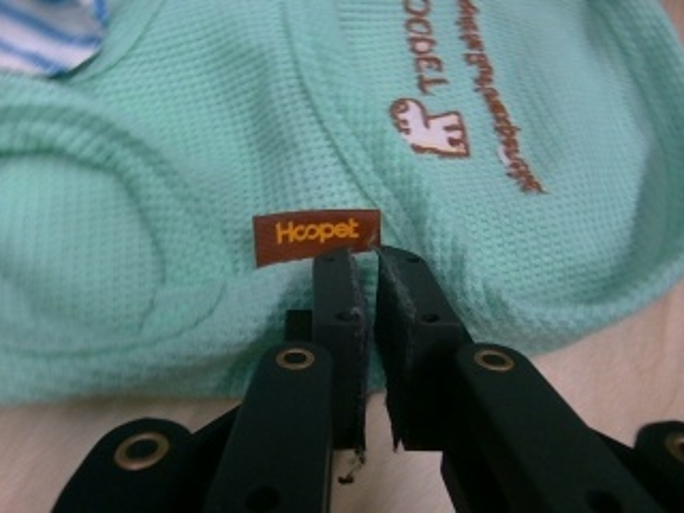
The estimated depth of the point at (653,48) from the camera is 143 millimeters.
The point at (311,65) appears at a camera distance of 122 millimeters.
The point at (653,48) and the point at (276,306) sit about 139 millimeters from each other.
